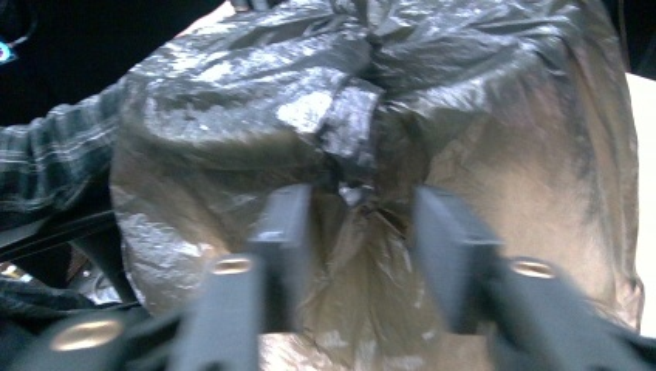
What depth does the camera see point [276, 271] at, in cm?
7.3 cm
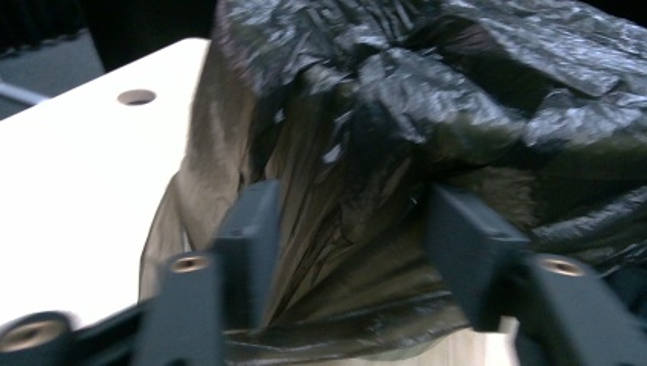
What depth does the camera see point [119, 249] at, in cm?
27.0 cm
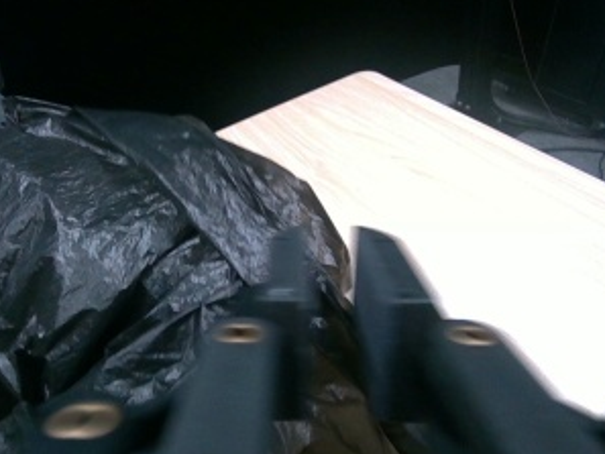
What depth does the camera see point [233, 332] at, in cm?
7.1 cm
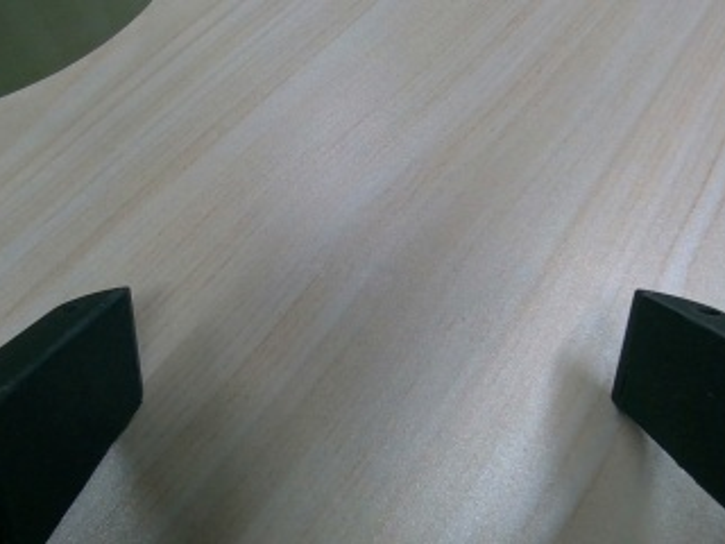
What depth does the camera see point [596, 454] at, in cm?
9.6 cm
